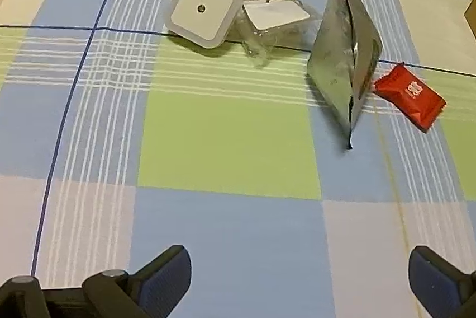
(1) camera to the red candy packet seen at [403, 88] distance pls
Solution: 16.3 in
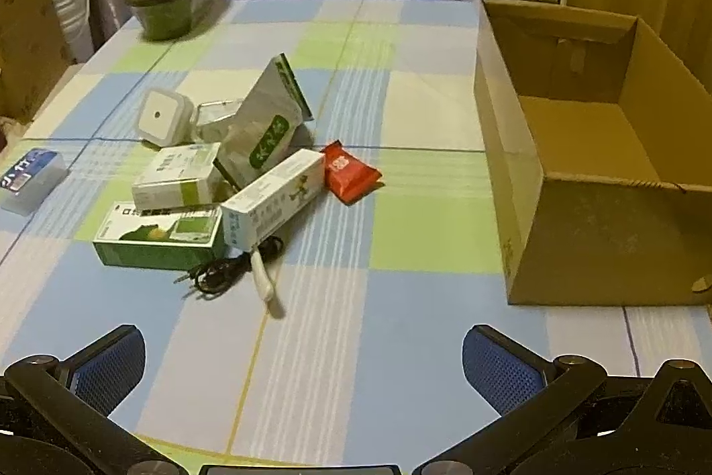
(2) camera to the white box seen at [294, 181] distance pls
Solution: 17.4 in
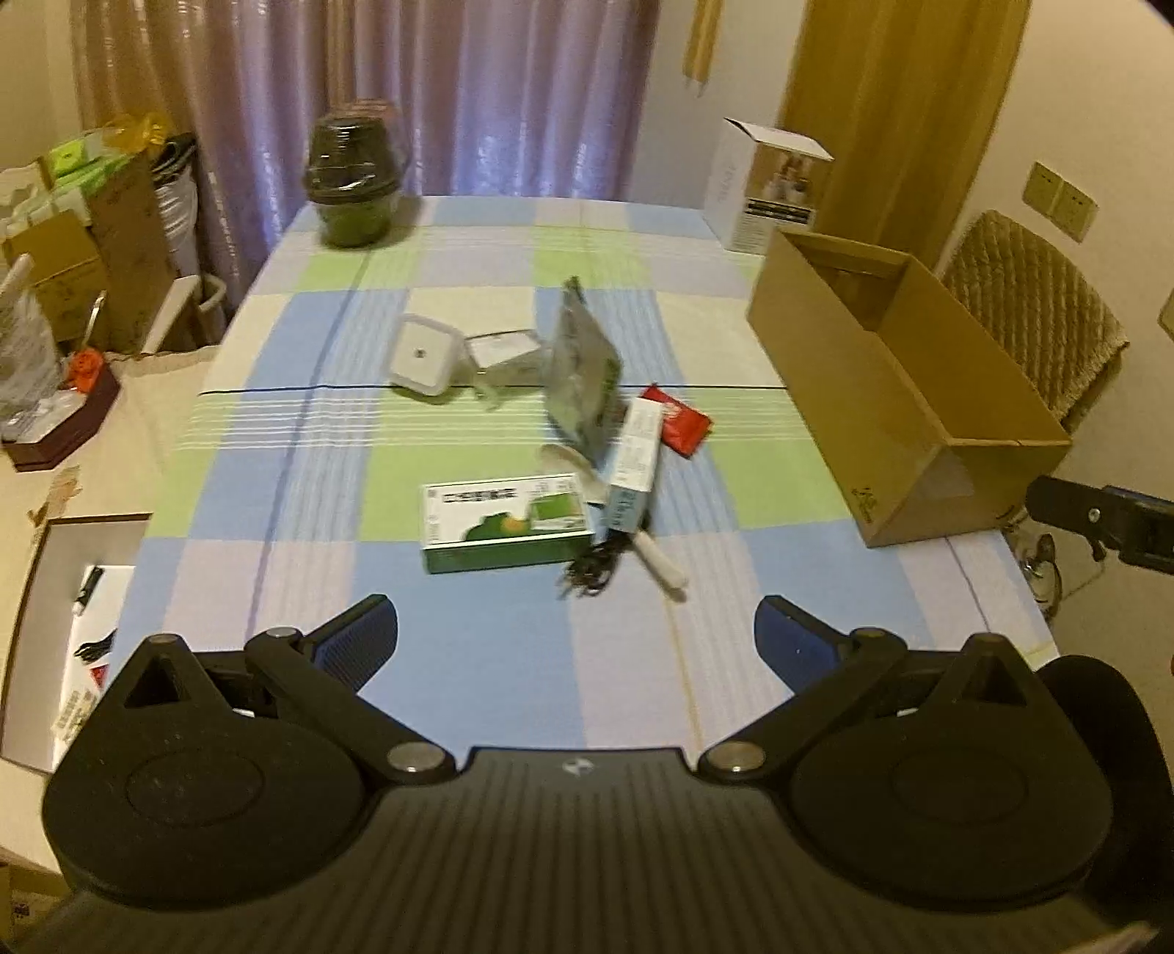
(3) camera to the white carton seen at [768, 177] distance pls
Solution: 26.1 in
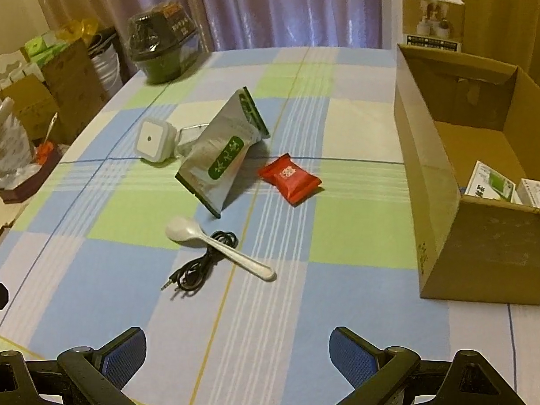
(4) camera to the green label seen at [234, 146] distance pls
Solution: 15.0 in
